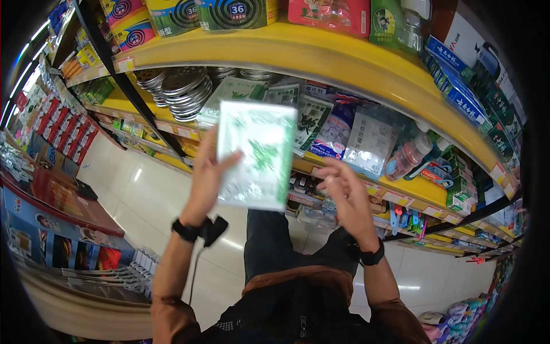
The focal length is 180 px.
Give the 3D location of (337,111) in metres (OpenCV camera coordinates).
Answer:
(0.187, -0.148, 0.409)

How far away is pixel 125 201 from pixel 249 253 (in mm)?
1340

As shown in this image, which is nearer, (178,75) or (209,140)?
(209,140)

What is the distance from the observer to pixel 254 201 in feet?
1.053

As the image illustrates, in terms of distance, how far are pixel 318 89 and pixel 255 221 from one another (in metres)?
0.456

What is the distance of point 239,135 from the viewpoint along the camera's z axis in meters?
0.297

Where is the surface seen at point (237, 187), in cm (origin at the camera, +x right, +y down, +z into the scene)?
(-4.9, 3.3, 31.5)

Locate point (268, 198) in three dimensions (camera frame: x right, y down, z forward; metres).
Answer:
(0.007, 0.053, 0.321)

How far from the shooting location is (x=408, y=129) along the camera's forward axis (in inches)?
12.33

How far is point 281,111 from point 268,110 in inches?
0.90

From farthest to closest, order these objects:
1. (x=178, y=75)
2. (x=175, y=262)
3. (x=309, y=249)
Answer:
1. (x=309, y=249)
2. (x=178, y=75)
3. (x=175, y=262)

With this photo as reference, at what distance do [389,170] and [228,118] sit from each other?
1.244 ft

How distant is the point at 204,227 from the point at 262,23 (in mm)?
357

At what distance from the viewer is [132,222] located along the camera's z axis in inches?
41.69

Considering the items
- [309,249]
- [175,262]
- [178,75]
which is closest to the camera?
[175,262]

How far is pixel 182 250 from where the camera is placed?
0.876 ft

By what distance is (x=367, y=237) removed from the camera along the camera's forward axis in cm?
23.8

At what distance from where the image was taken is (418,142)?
247 mm

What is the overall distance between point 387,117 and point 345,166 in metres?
0.230

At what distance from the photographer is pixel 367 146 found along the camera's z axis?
1.230 feet

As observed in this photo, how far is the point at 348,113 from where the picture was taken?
0.405 meters

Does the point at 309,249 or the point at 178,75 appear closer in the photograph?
the point at 178,75
